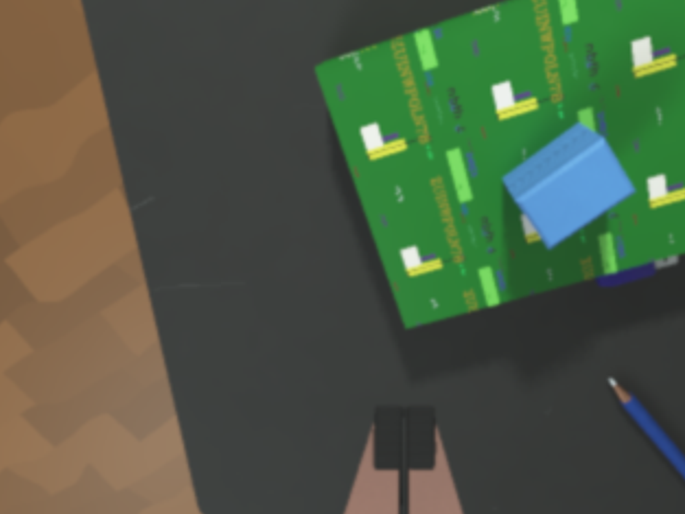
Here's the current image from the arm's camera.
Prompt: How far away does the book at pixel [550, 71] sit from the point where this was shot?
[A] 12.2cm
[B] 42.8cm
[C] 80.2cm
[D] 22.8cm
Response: D

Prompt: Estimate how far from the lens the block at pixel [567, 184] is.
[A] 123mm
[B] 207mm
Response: B

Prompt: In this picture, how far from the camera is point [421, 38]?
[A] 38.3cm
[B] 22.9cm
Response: B

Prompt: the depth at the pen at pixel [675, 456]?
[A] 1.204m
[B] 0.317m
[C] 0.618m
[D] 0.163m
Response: B

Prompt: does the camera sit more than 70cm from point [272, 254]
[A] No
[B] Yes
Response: A

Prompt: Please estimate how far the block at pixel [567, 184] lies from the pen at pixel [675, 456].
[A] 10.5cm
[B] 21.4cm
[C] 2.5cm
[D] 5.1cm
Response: B

